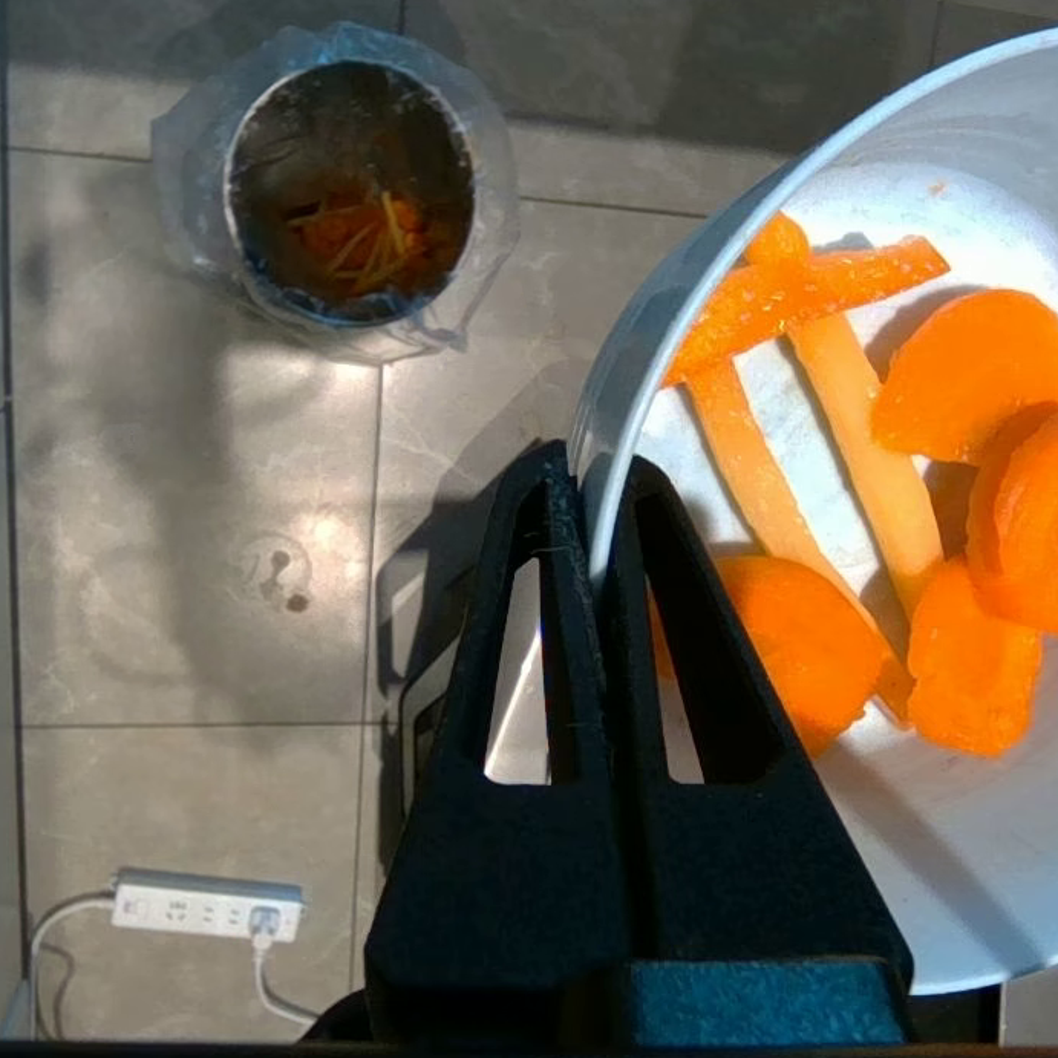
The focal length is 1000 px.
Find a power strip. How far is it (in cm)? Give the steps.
Pixel: (166, 901)
Endpoints: (115, 896), (300, 915)
Apparent size = sqrt((300 - 115)^2 + (915 - 896)^2) = 186 px
Physical size ≈ 20.8 cm
Depth = focal length * physical size / apparent size = 1000 * 20.8 / 186 = 111.8 cm
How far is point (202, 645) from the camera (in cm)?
108.4
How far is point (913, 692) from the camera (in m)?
0.149
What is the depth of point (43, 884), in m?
1.115
